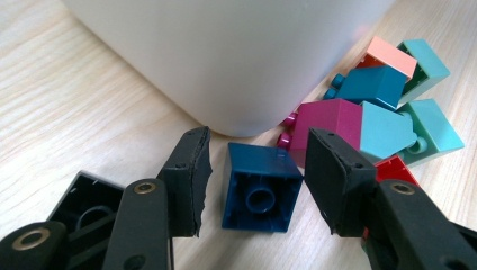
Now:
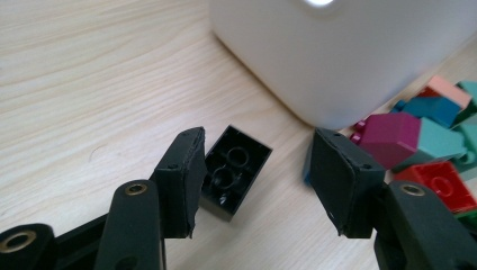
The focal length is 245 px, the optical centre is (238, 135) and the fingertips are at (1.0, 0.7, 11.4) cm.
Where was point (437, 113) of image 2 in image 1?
[379, 91]
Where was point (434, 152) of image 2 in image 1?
[381, 148]
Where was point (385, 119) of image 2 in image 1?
[318, 109]
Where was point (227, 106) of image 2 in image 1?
[103, 123]
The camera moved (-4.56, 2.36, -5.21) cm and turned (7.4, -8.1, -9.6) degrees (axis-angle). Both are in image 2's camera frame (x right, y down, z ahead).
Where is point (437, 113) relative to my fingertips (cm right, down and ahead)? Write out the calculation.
Same point in image 1: (379, 91)
Lens distortion: small
Corrected for the turn = (379, 91) rotated by (-7.4, 8.1, 9.6) degrees = (431, 149)
Disparity in y = 149 - 113 = 36 px
Pixels from centre = 149 - 135 = 14 px
Depth = (focal length · move down - pixels from centre · move ahead) / disparity = (245 · 2.36 - 14 · (-5.21)) / 36 = (578.2 - (-72.94)) / 36 = 651.14 / 36 = 18.1 cm
Right of the camera ≈ 14.9 cm
Down from the camera ≈ -1.7 cm
Offset = (right, down, depth) - fingertips = (14.9, -1.7, 18.1) - (1.0, 0.7, 11.4) = (13.9, -2.4, 6.7) cm
Is that point where the fingertips would close? no
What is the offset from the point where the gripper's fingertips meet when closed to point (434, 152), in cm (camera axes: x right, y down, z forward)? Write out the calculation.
Same point in image 1: (381, 148)
Lens distortion: small
Corrected for the turn = (381, 148) rotated by (-7.4, 8.1, 9.6) degrees = (428, 213)
Disparity in y = 213 - 152 = 61 px
Pixels from centre = 213 - 135 = 78 px
Depth = (focal length · move down - pixels from centre · move ahead) / disparity = (245 · 2.36 - 78 · (-5.21)) / 61 = (578.2 - (-406.38)) / 61 = 984.58 / 61 = 16.1 cm
Right of the camera ≈ 13.1 cm
Down from the camera ≈ 1.1 cm
Offset = (right, down, depth) - fingertips = (13.1, 1.1, 16.1) - (1.0, 0.7, 11.4) = (12.1, 0.4, 4.7) cm
Is that point where the fingertips would close? no
